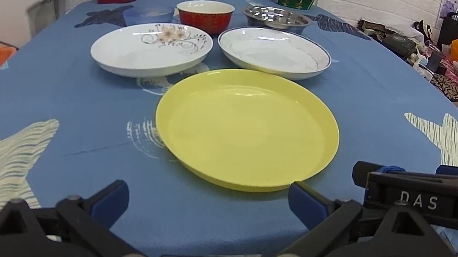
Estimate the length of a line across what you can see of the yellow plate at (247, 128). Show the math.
True span ~ 17.8 cm
Edges: (156, 107), (336, 154)
Apparent span = sqrt((336 - 156)**2 + (154 - 107)**2) = 186 px
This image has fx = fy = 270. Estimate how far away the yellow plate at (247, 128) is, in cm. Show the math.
Depth = focal length * true span / apparent span = 270 * 17.8 / 186 = 25.8 cm
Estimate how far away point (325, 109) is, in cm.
27.5
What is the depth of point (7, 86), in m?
0.32
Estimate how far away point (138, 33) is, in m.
0.43
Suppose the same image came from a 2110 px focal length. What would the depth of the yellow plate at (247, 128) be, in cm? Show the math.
Depth = focal length * true span / apparent span = 2110 * 17.8 / 186 = 201.9 cm
